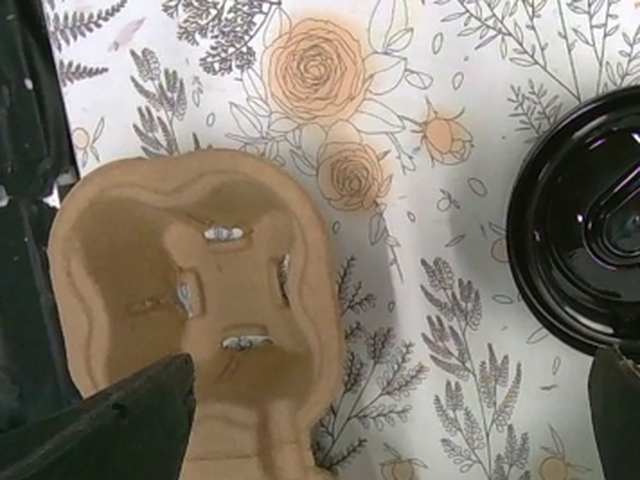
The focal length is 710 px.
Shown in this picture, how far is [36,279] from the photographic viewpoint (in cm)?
32.3

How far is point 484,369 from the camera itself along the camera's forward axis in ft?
0.879

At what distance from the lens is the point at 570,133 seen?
0.211 metres

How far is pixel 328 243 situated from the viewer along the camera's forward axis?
0.237m

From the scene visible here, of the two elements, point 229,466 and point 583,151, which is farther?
point 229,466

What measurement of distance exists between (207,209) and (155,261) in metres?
0.044

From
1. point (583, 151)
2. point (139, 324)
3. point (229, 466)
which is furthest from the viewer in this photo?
point (139, 324)

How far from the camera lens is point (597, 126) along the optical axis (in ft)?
0.694

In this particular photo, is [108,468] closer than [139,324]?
Yes

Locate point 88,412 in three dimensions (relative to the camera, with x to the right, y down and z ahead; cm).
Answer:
(-3.5, 2.7, 11.1)

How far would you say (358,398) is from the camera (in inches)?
11.16

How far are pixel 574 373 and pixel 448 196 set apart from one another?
8.3 centimetres

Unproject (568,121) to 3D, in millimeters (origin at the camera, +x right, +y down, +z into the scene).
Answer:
(77, -37, 213)

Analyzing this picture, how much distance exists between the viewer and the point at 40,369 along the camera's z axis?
1.073 feet

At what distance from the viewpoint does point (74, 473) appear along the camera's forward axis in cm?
9.8

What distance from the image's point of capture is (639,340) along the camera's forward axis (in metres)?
0.220

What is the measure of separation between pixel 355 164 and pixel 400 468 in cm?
12.4

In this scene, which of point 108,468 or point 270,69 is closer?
point 108,468

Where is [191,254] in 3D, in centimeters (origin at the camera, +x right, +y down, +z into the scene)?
(-5.2, 0.6, 29.6)

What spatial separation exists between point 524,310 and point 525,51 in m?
0.095

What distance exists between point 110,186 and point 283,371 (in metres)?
0.091

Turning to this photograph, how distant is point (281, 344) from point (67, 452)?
0.635ft

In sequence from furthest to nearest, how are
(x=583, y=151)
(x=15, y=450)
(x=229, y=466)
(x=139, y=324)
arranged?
(x=139, y=324) > (x=229, y=466) > (x=583, y=151) > (x=15, y=450)
